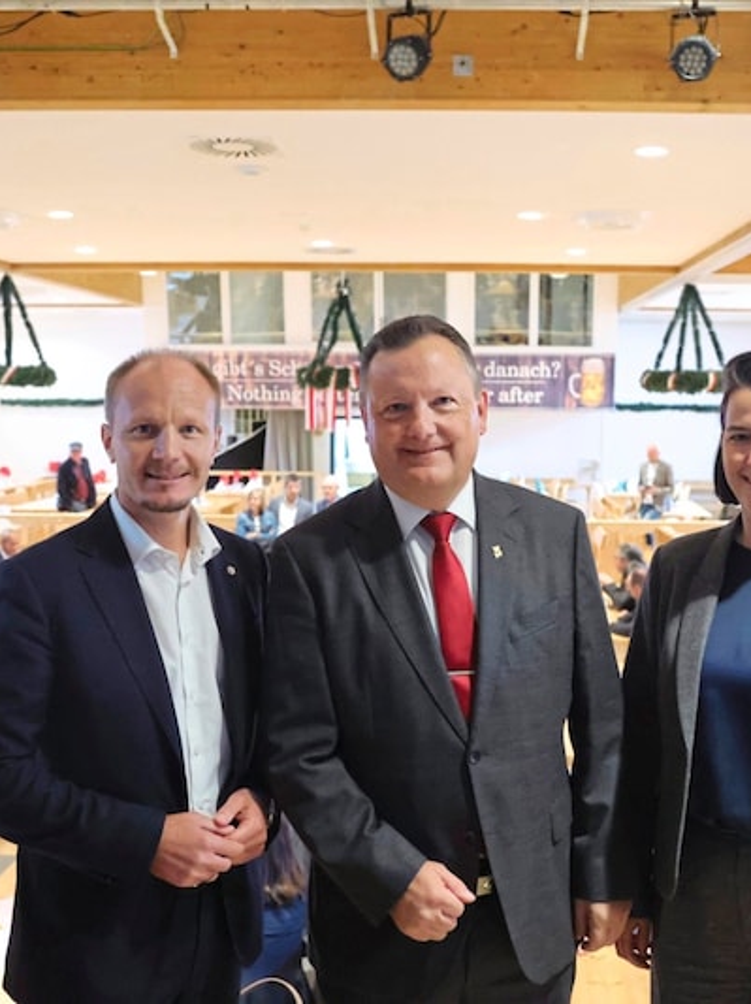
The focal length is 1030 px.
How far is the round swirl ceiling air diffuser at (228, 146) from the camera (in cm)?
449.6
